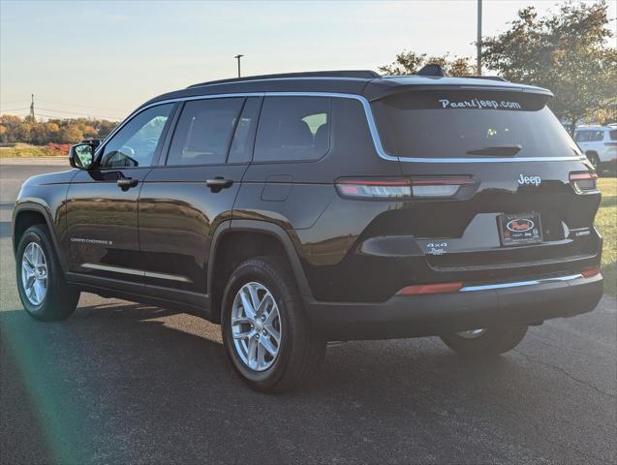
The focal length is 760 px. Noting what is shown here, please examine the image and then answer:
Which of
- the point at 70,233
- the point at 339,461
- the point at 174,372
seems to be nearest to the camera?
the point at 339,461

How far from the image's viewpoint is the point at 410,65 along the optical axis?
25266mm

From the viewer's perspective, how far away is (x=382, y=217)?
392 cm

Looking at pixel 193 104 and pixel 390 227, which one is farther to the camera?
pixel 193 104

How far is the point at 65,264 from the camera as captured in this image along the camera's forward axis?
633cm

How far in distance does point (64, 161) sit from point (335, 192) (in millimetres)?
48428

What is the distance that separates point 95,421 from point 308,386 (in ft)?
4.36

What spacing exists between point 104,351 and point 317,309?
6.91 ft

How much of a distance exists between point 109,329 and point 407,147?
3.34 meters

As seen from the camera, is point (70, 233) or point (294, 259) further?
point (70, 233)

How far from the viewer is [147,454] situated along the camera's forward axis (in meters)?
3.69

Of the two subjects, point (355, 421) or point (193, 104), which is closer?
point (355, 421)

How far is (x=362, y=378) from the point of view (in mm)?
4953

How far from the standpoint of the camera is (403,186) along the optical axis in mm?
3920

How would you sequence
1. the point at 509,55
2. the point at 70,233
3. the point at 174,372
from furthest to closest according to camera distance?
1. the point at 509,55
2. the point at 70,233
3. the point at 174,372

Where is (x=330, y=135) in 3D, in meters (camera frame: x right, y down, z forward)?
(0.13, -0.55, 4.31)

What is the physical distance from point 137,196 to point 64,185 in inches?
45.4

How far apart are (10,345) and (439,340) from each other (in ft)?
10.7

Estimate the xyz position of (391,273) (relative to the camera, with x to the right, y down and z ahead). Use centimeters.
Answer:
(43, 21, 393)

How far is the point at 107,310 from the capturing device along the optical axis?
7078 mm

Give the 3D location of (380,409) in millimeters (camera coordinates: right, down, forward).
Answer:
(410, 1011, 4352)

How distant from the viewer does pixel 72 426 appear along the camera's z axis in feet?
13.3

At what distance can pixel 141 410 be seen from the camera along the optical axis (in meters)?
4.30
